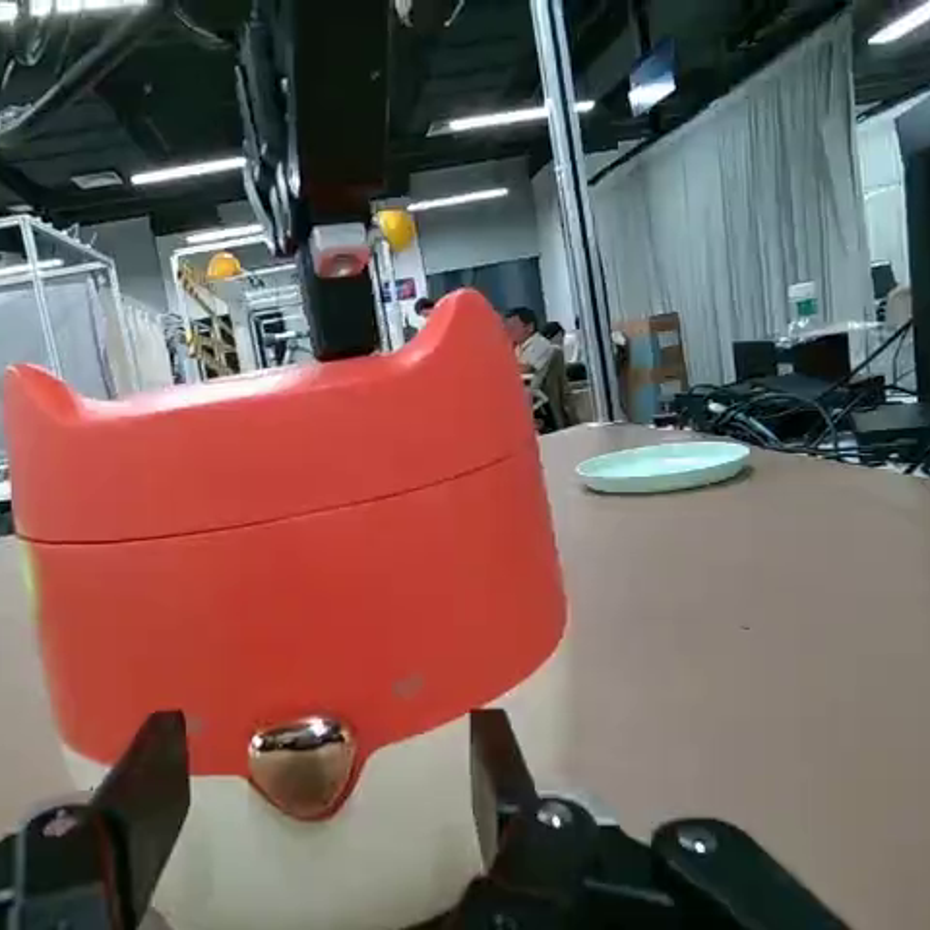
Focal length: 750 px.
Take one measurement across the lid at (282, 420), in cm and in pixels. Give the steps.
Real size ≈ 14.7 cm
Edge pixels: (10, 466), (520, 380)
Size in the image = √((520 − 10)² + (466 − 380)²) = 517 px
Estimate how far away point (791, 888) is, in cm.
8.8
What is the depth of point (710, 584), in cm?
49.1
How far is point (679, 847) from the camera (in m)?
0.096
